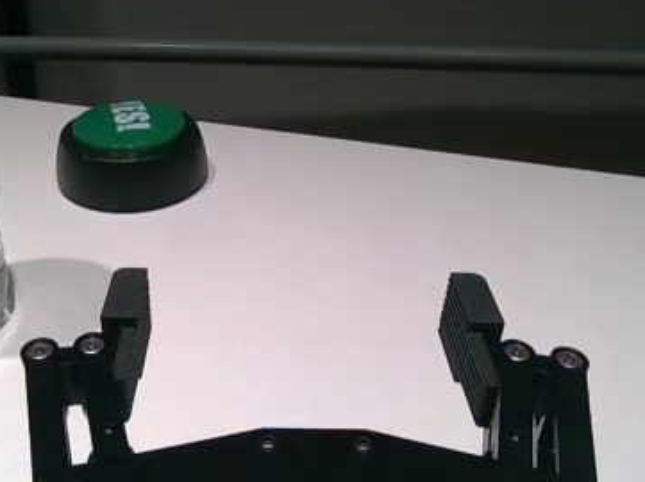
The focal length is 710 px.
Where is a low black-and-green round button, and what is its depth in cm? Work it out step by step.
Pixel: (129, 156)
Endpoints: (58, 156), (206, 156)
Size in the image = 206 - 58 = 148 px
True size ≈ 8.1 cm
Depth = focal length × true size / size in the image = 710 × 8.1 / 148 = 38.9 cm
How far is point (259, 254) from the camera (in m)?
0.349
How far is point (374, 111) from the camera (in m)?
0.970
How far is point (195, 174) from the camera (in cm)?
39.4
